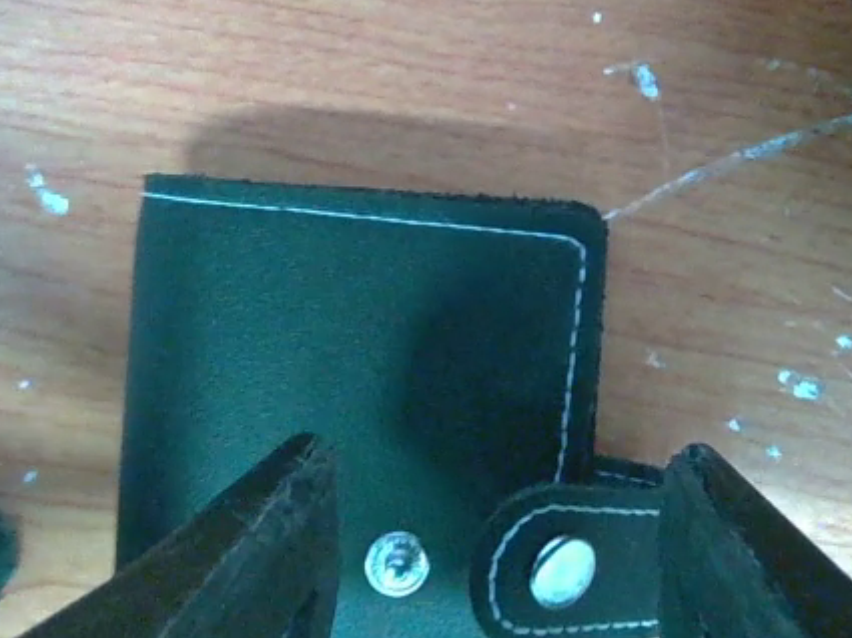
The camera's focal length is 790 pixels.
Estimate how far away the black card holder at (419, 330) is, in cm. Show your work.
Real size ≈ 7.3 cm
Edges: (124, 424), (590, 455)
Size in pixels = √((590 − 124)² + (455 − 424)²) = 467 px
Depth = focal length × real size / size in pixels = 790 × 7.3 / 467 = 12.3 cm
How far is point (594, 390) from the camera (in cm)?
11.3
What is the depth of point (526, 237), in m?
0.11
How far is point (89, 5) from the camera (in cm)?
13.9
